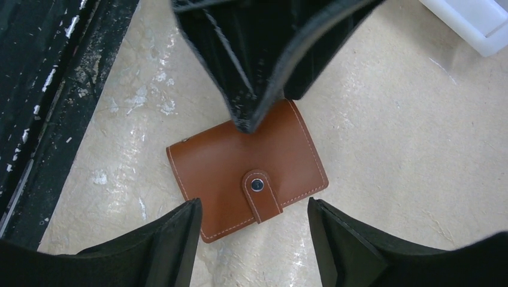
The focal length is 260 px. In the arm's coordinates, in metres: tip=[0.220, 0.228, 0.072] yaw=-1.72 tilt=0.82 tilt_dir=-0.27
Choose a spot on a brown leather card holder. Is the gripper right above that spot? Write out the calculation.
Brown leather card holder: pixel (249, 173)
Going straight down, the gripper lands at: (248, 183)
Error right in the picture ~ 0.001 m
Error up in the picture ~ 0.007 m
Picture right, in the arm's axes = (cos(yaw), sin(yaw)) = (cos(-1.72), sin(-1.72)) = (-0.149, -0.989)
Picture up, in the arm's axes = (-sin(yaw), cos(yaw)) = (0.989, -0.149)
Move = error right * picture right + error up * picture up = 0.001 * (-0.149, -0.989) + 0.007 * (0.989, -0.149) = (0.007, -0.002) m
New position = tip + move = (0.220, 0.228) + (0.007, -0.002) = (0.227, 0.226) m
Distance to move = sqrt(0.007**2 + (-0.002)**2) = 0.007 m
Lined up (within 0.02 m)? 0.007 < 0.02, so yes
